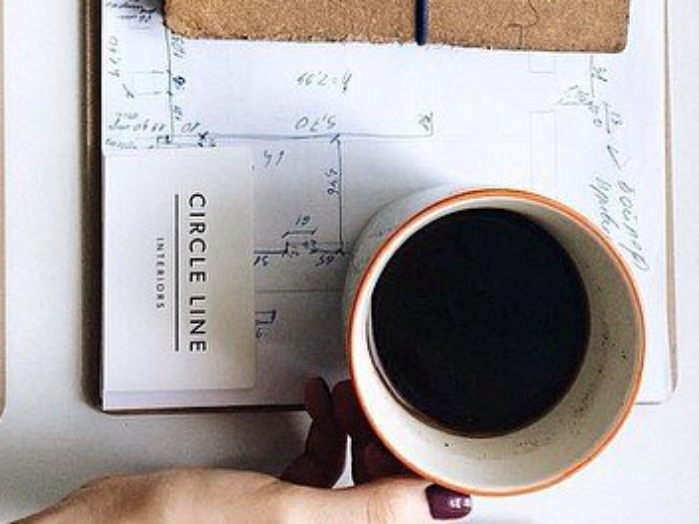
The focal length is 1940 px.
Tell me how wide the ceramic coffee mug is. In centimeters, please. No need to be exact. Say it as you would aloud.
Ten centimetres
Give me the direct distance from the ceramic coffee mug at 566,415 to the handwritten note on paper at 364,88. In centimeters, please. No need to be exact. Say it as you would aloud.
Fourteen centimetres
